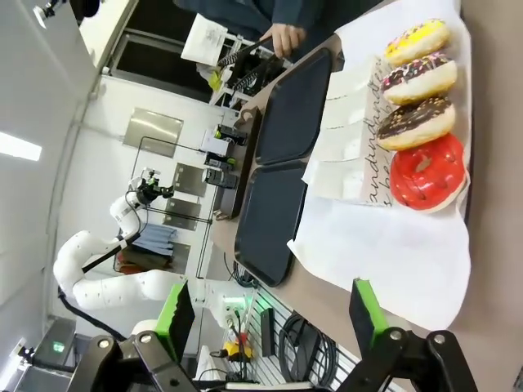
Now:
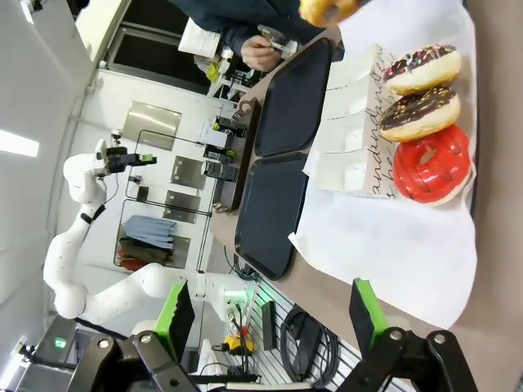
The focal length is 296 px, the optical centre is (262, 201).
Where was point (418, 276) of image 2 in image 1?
[414, 282]
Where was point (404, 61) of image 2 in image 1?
[400, 72]
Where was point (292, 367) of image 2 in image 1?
[290, 374]
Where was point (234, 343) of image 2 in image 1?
[233, 349]
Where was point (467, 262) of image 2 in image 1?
[461, 268]
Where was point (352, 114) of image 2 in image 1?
[351, 124]
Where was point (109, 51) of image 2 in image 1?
[112, 58]
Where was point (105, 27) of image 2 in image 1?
[109, 33]
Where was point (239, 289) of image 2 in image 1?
[238, 296]
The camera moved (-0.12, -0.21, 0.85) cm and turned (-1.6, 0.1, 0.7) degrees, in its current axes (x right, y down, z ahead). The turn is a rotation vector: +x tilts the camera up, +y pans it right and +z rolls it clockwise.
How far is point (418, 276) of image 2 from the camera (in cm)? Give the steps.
Match in image 1: (414, 282)
Lens distortion: too large to triangulate
Depth by eye ≈ 27.1 cm
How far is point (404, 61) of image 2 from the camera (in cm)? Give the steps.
Match in image 1: (400, 72)
Lens distortion: too large to triangulate
Depth by eye ≈ 25.1 cm
